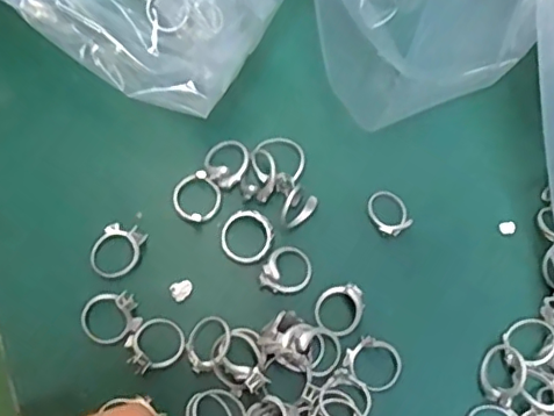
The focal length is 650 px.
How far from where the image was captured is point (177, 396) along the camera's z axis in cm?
26.3

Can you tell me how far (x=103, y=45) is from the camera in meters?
0.267

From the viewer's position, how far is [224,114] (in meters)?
0.295

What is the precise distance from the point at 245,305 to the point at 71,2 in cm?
14.4

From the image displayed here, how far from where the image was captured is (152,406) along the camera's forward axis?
0.260 meters

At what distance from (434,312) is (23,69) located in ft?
0.703

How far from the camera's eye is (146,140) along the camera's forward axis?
288 millimetres

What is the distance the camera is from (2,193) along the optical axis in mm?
284

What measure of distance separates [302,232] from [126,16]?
117 millimetres

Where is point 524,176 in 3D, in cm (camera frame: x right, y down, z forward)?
(11.1, -1.4, 29.1)

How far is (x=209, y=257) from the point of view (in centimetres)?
27.9

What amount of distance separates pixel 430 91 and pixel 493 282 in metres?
0.088

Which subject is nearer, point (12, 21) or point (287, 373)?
point (287, 373)

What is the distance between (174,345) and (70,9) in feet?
0.473

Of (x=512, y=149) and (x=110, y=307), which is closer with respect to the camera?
(x=110, y=307)

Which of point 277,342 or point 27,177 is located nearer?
point 277,342

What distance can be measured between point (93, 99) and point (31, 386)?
12.5 centimetres

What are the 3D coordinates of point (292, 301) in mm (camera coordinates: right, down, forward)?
(6, 40, 277)

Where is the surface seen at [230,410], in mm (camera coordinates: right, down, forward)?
(-19, 81, 261)

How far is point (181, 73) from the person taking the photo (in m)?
0.266

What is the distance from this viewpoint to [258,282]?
0.907 feet
